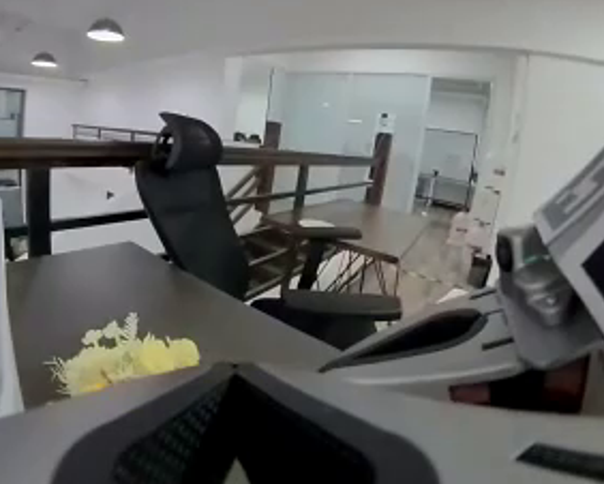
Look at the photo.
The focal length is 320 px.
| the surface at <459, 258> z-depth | 395 centimeters. |
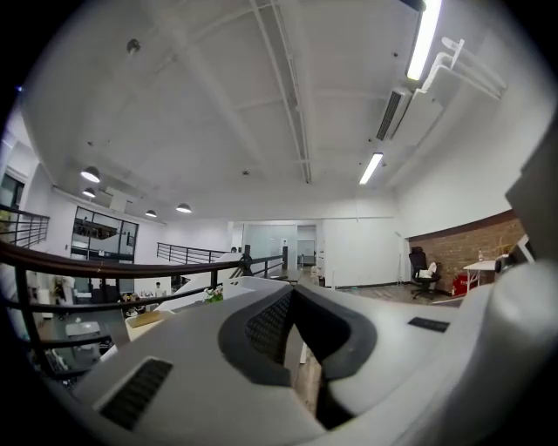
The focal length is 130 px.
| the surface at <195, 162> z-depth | 332 centimeters. |
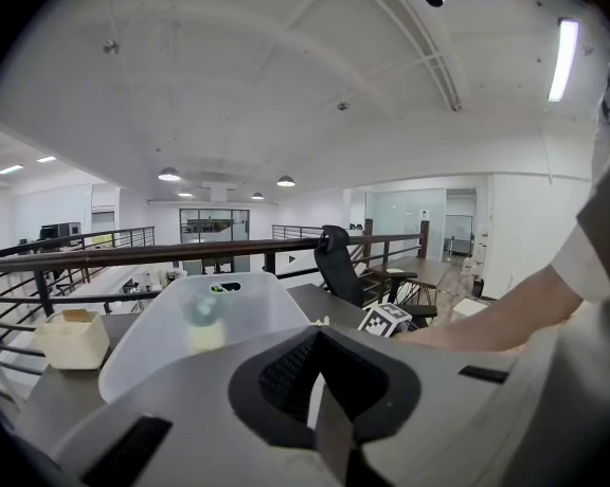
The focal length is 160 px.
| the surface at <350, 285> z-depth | 100 centimeters. |
